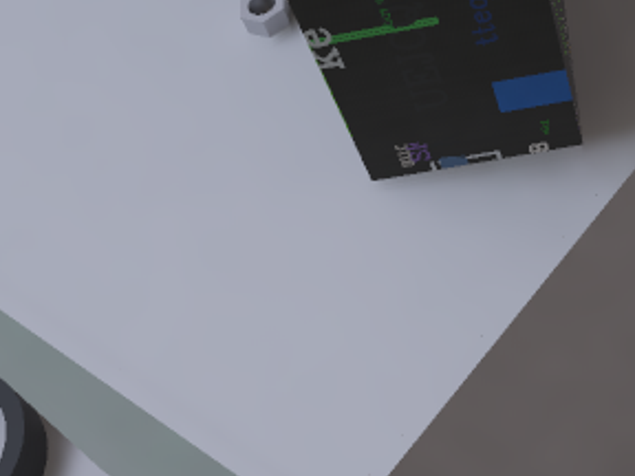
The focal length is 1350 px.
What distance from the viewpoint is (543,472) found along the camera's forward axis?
1.279 feet

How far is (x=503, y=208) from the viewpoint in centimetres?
35.3

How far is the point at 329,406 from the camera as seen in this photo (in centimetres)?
33.5

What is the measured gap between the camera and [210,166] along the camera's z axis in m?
0.391

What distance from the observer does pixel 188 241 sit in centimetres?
37.8

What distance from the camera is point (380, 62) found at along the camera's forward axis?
13.07 inches
